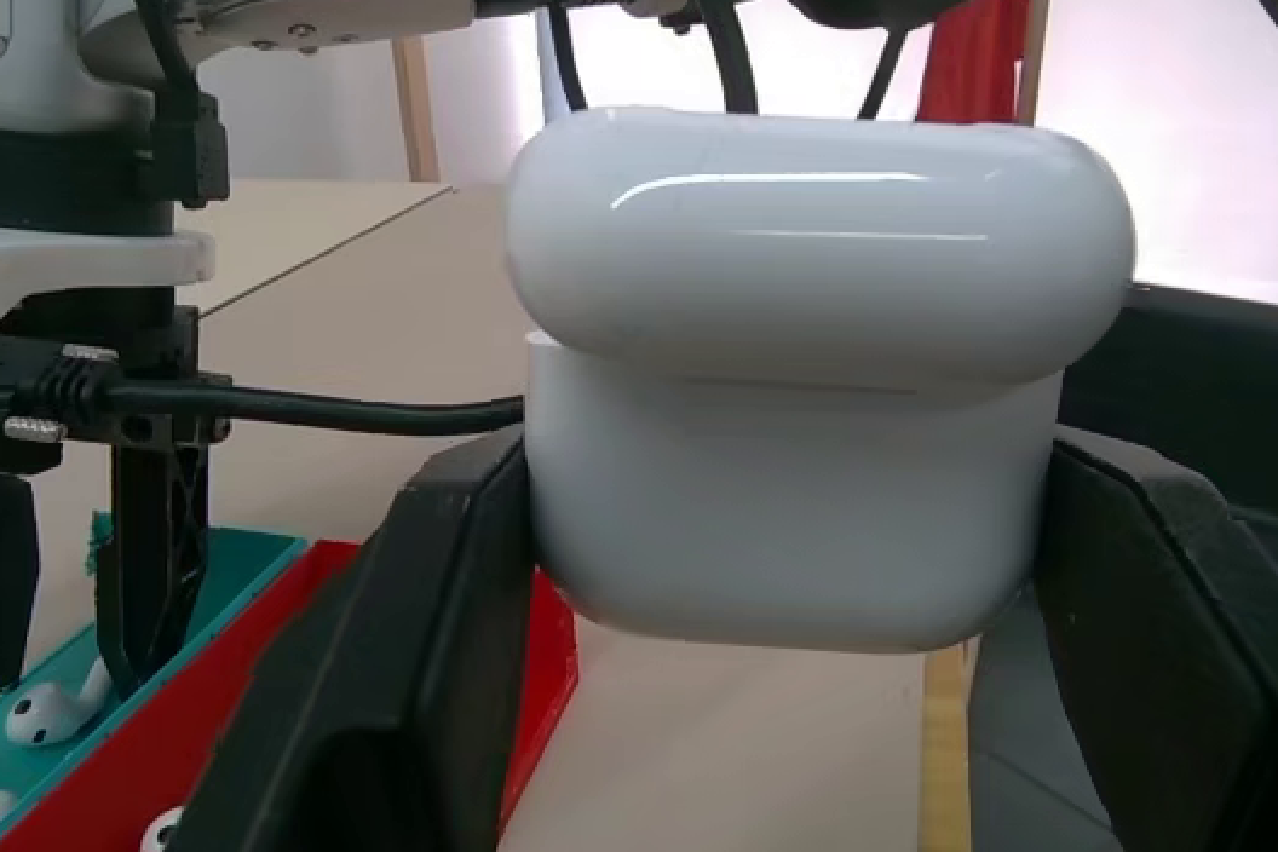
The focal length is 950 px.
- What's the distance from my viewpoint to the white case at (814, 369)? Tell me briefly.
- Seen from the camera, the white case at (814, 369) lies at a depth of 0.077 m.
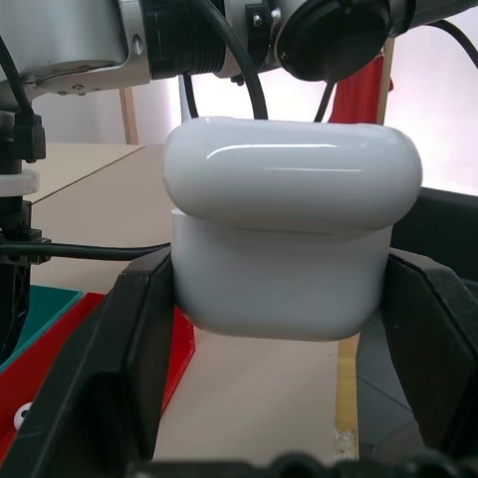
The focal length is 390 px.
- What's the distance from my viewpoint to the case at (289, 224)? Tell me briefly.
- Seen from the camera, the case at (289, 224) lies at a depth of 0.076 m.
